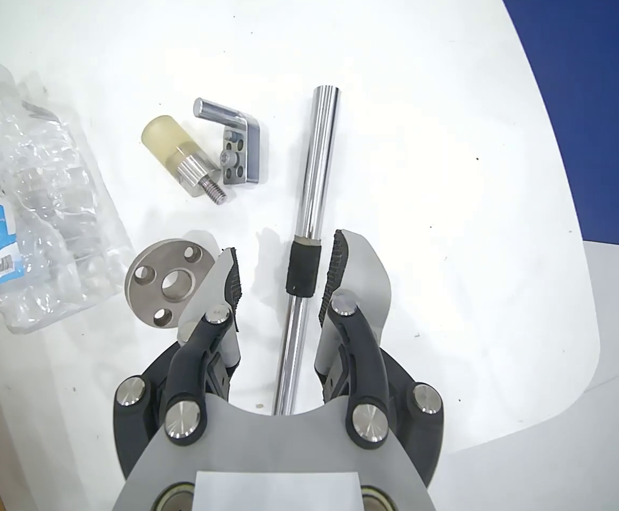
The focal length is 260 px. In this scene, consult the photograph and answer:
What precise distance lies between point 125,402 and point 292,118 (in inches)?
6.38

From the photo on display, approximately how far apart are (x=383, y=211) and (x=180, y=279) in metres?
0.14

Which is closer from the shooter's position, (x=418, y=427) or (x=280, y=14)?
(x=418, y=427)

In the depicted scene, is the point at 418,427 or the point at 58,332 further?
the point at 58,332

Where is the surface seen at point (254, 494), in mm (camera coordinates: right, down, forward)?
(-12, 53, 55)

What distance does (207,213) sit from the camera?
0.555 ft

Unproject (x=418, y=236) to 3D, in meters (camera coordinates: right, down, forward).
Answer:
(0.068, -0.011, 0.170)

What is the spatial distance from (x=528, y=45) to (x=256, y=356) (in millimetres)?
275

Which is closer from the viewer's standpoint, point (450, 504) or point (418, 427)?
point (418, 427)

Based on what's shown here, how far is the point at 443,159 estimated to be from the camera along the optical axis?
0.535 feet

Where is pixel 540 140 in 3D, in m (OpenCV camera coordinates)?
(0.147, -0.072, 0.162)

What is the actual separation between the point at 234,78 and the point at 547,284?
0.816 feet

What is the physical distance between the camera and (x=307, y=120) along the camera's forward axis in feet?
0.52

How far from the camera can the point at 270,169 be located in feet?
0.54

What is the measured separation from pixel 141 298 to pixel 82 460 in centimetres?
20.9

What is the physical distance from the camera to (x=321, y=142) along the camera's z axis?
157mm

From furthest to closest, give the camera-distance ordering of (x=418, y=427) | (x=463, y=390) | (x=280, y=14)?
(x=463, y=390)
(x=280, y=14)
(x=418, y=427)

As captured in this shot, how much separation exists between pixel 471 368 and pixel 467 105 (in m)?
0.17

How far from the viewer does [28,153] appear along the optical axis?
13.6cm

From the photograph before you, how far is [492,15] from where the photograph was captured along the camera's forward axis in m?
0.15

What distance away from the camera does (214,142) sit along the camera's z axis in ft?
0.53

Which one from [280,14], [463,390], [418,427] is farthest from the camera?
[463,390]

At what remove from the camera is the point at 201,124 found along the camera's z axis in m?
0.16
